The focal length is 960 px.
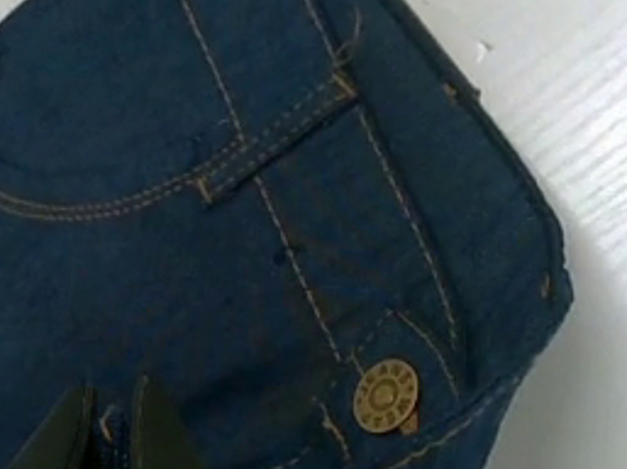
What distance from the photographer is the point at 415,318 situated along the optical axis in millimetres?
271

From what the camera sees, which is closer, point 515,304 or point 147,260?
point 515,304

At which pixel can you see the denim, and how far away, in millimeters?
(171,172), 315 millimeters

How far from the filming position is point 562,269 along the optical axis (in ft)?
0.83

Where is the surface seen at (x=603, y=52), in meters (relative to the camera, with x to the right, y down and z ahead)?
(0.073, -0.046, 0.262)

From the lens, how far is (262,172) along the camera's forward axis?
0.981ft

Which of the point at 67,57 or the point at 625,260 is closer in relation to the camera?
the point at 625,260

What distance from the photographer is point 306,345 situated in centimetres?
28.7

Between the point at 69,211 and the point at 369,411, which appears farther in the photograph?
the point at 69,211

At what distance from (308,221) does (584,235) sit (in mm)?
77

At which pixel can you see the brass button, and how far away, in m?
(384, 394), 0.270 m

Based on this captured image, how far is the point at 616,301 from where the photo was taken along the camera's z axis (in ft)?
0.83

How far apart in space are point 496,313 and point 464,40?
0.08m

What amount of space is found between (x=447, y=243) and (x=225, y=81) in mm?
90

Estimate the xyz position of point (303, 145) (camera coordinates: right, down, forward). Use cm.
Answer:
(-0.4, -2.7, 29.4)

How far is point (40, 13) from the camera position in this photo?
34.5cm

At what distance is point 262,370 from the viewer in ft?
0.96

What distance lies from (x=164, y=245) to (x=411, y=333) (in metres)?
0.09

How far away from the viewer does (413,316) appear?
10.71 inches
